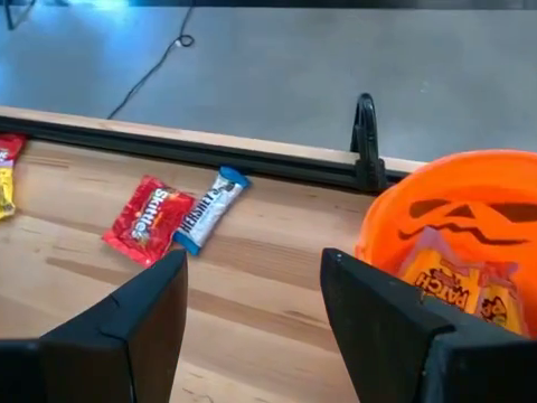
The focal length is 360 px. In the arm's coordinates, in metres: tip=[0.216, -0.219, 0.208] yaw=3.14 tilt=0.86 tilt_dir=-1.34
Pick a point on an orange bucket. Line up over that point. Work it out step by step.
Orange bucket: at (495, 196)
Where the gripper would land: (307, 341)
Gap right in the image ≈ 0.135 m
Gap up in the image ≈ 0.078 m
Image right, in the arm's axes = (cos(yaw), sin(yaw)) = (cos(3.14), sin(3.14)) = (-1.000, 0.002)
Image up, in the arm's axes = (-sin(yaw), cos(yaw)) = (-0.002, -1.000)
Move = gap right × image right + gap up × image up = 0.135 × (-1.000, 0.002) + 0.078 × (-0.002, -1.000) = (-0.135, -0.078) m
Target = tip + move = (0.216, -0.219) + (-0.135, -0.078) = (0.081, -0.297) m
Distance to move = √((-0.135)² + (-0.078)²) = 0.156 m
Lined up before the move (within 0.02 m)? 0.156 ≥ 0.02, so no
